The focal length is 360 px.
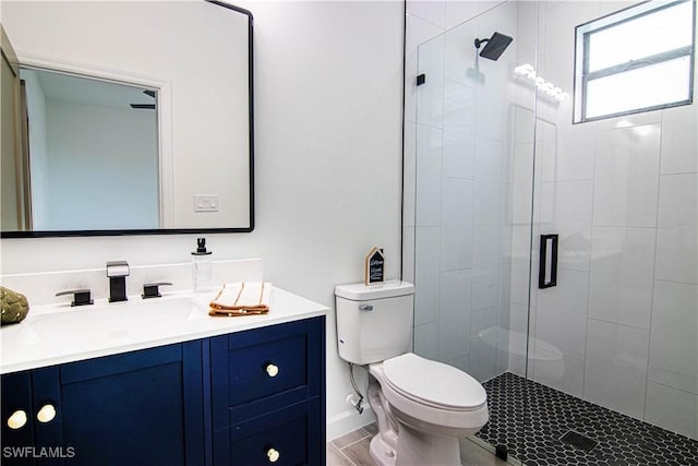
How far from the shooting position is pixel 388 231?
6.87 ft

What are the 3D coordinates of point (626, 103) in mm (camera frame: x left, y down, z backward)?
(-1608, -752, -2102)

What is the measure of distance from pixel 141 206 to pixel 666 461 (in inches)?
103

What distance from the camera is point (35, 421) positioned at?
2.47ft

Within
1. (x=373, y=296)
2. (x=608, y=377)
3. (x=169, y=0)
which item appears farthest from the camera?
(x=608, y=377)

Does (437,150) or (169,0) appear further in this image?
(437,150)

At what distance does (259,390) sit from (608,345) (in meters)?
2.16

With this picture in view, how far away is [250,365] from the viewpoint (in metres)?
1.02

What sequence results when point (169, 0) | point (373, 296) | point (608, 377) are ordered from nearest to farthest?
1. point (169, 0)
2. point (373, 296)
3. point (608, 377)

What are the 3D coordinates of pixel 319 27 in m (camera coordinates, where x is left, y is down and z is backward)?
(0.14, -0.99, -1.74)

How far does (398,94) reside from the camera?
208cm

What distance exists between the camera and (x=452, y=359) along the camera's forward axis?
2.26 m

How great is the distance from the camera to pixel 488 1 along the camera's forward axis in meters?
2.48

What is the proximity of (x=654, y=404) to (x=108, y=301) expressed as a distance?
269 centimetres

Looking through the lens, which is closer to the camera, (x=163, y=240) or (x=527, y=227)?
(x=163, y=240)

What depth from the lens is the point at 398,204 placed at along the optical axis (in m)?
2.13

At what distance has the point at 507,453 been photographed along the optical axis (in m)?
1.79

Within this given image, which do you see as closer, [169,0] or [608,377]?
[169,0]

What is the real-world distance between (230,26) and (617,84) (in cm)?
218

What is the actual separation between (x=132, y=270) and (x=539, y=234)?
2.27 meters

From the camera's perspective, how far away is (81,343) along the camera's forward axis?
0.85m

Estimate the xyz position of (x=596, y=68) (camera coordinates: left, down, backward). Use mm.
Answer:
(-1543, -1028, -2266)

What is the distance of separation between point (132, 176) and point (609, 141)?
8.19 feet
